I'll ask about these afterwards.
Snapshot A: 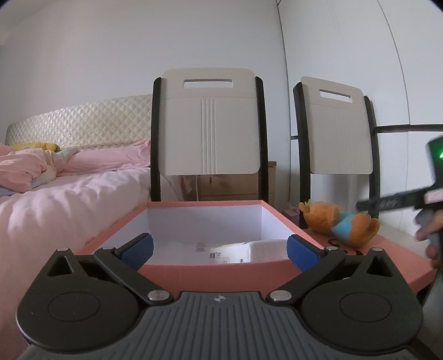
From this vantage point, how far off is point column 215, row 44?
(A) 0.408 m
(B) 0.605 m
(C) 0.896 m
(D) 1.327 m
D
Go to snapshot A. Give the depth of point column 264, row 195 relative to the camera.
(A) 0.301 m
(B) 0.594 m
B
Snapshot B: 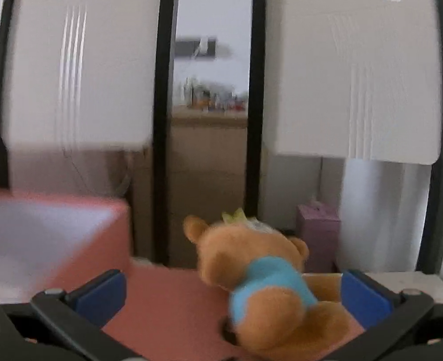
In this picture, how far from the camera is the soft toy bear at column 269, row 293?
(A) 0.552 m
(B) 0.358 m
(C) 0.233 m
C
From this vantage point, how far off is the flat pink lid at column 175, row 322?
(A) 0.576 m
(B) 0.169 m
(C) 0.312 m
C
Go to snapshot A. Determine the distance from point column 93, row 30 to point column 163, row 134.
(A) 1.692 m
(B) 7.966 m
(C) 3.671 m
A
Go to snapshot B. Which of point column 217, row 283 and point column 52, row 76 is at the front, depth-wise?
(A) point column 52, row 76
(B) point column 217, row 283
B
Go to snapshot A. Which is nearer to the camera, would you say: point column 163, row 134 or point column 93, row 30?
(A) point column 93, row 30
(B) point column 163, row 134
B
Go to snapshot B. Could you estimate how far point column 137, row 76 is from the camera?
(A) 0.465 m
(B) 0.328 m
A
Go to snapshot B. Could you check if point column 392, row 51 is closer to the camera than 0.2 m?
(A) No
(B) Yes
A
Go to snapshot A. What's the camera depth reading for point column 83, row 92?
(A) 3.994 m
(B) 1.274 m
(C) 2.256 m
B
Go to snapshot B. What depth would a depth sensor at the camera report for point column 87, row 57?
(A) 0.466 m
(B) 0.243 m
A
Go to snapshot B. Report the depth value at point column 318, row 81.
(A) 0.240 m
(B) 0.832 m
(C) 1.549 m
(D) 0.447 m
D
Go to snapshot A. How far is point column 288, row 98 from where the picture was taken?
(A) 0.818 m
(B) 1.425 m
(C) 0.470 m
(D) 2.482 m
B
